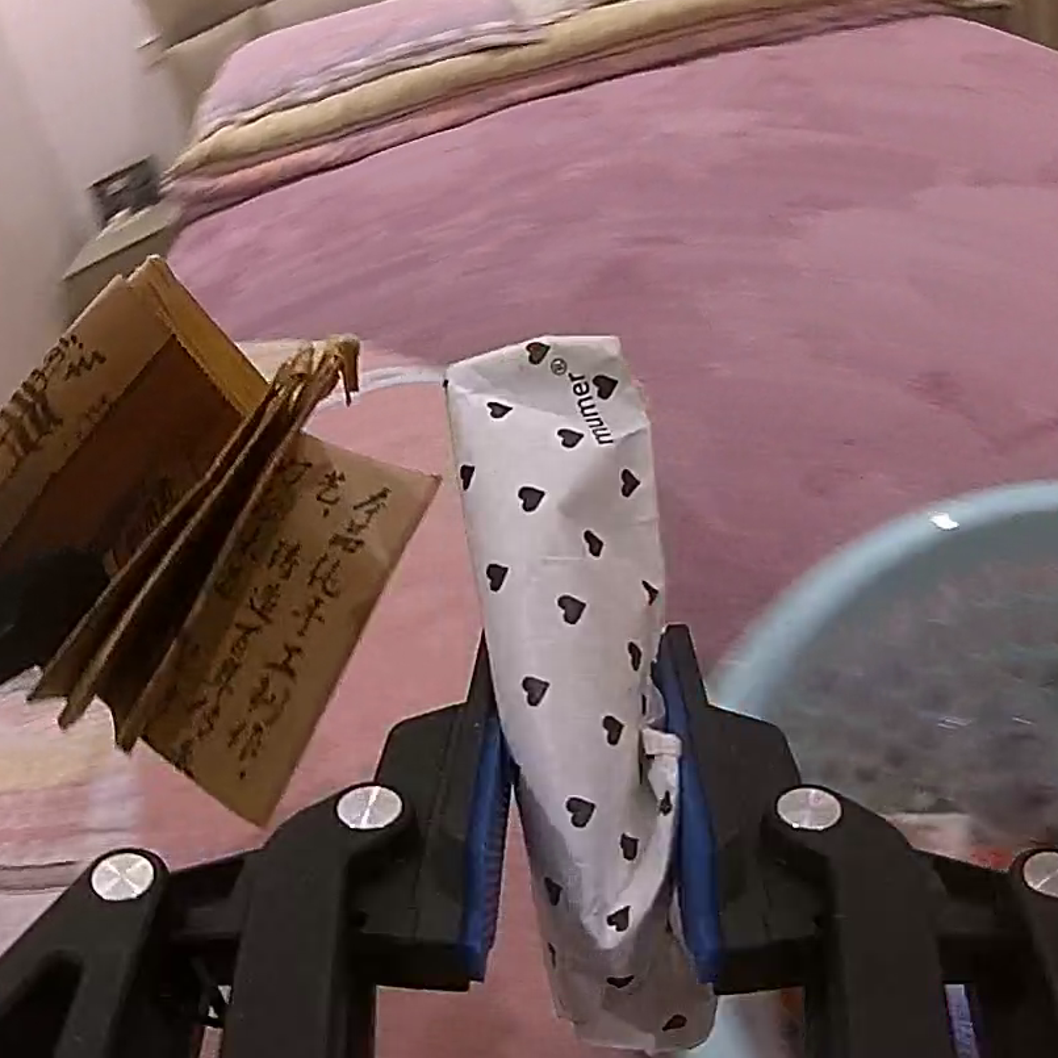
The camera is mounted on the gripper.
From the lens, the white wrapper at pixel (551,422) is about 11 centimeters away.
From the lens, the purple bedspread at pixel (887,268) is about 72 centimeters away.
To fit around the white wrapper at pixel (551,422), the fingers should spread 2 centimeters.
